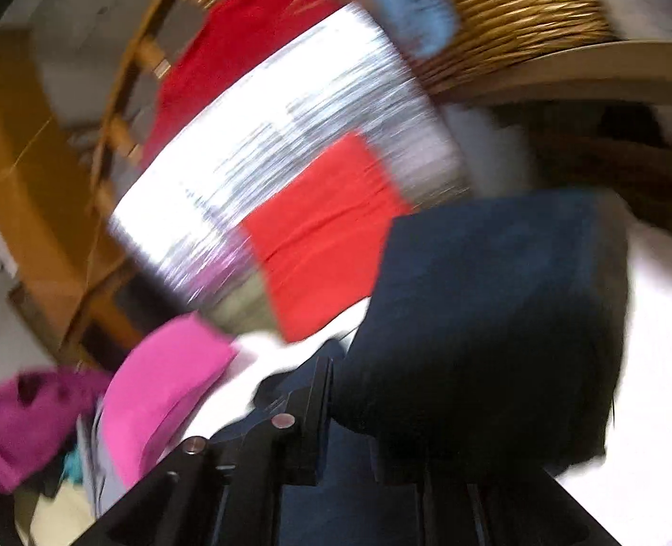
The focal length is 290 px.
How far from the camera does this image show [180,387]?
0.448 m

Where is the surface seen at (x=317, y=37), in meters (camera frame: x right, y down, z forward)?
(-0.052, -0.611, 0.576)

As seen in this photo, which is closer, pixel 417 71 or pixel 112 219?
pixel 417 71

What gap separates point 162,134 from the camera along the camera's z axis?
0.693 metres

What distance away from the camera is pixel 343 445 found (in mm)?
211

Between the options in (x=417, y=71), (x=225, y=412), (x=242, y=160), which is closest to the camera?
(x=225, y=412)

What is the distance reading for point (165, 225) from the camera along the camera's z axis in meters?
0.819

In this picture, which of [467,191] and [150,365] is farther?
[467,191]

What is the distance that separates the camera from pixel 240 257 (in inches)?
34.88

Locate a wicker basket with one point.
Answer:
(520, 6)

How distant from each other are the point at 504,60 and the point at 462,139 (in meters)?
0.423

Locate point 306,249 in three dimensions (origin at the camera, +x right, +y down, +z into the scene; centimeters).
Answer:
(-7.1, -5.7, 69.6)

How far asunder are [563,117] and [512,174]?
0.845 feet

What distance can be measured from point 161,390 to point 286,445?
518 millimetres

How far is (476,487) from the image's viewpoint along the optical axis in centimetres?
5.0

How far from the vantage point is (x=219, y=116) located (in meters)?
0.683

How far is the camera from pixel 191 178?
76.3 cm

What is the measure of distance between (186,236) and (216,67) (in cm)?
52.9
